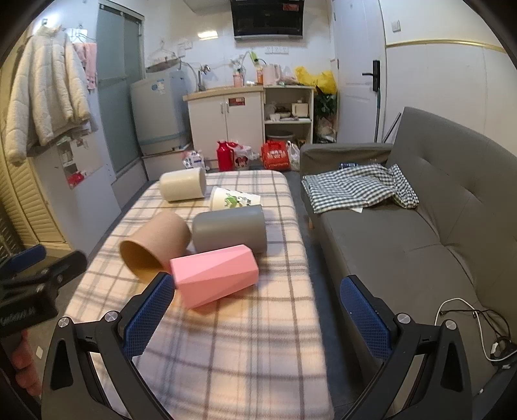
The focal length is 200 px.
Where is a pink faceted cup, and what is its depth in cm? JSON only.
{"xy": [215, 278], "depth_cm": 20.5}
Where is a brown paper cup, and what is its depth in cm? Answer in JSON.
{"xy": [155, 242], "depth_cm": 22.0}
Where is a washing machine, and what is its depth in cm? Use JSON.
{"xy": [158, 113], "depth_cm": 149.4}
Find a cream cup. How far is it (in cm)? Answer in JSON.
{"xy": [183, 185], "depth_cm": 40.8}
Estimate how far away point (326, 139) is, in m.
1.972
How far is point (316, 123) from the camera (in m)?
1.877
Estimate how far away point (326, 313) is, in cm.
62.8
